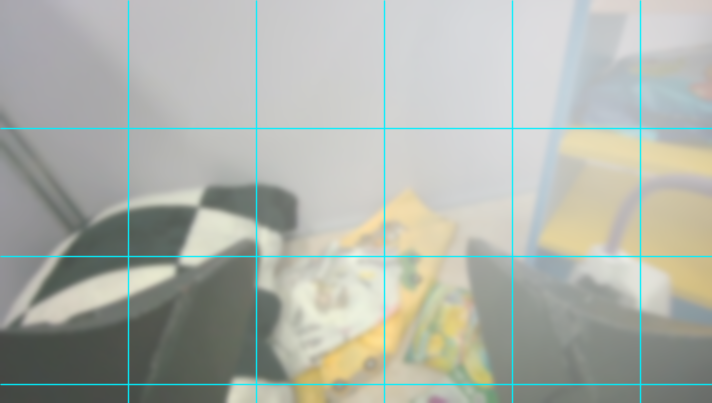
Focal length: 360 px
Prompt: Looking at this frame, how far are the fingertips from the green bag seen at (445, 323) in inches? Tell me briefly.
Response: About 15.5 inches straight-line.

